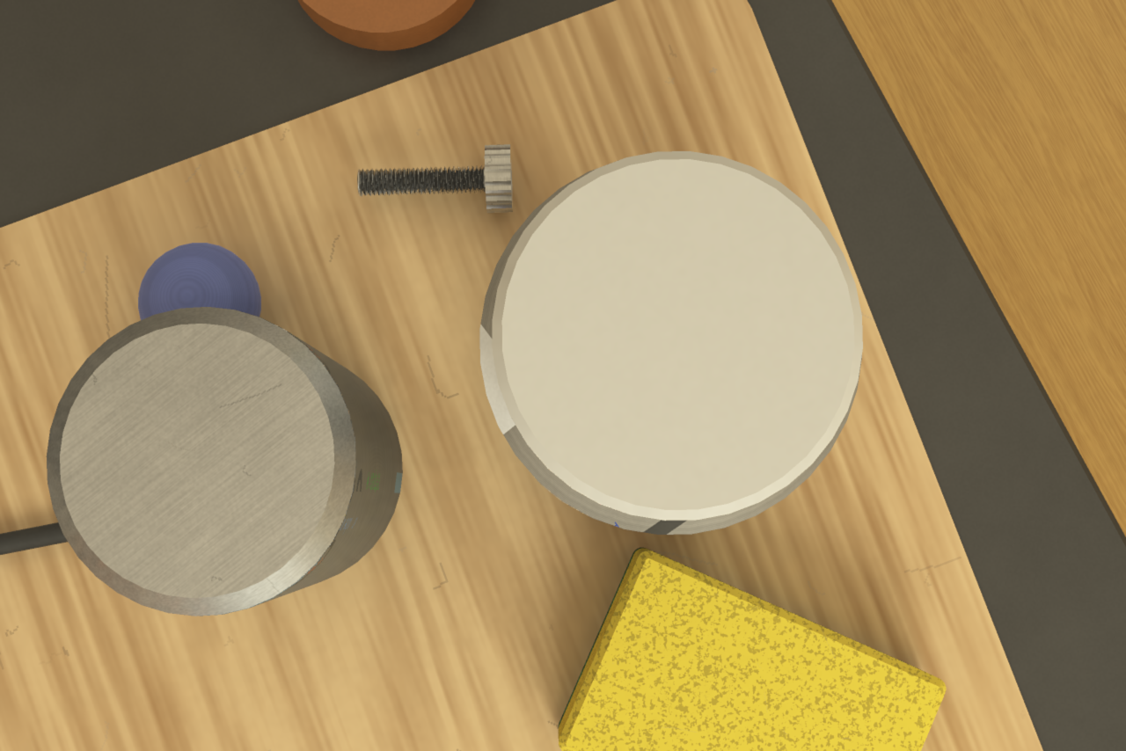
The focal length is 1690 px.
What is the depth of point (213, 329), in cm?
35.9
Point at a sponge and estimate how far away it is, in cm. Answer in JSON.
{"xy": [734, 675], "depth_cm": 44.3}
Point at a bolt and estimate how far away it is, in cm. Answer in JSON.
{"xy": [449, 180], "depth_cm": 47.2}
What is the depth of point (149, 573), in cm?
35.5
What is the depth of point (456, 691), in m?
0.47
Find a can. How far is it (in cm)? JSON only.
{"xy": [219, 462], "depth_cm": 35.7}
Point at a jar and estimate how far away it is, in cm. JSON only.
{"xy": [671, 342], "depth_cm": 32.9}
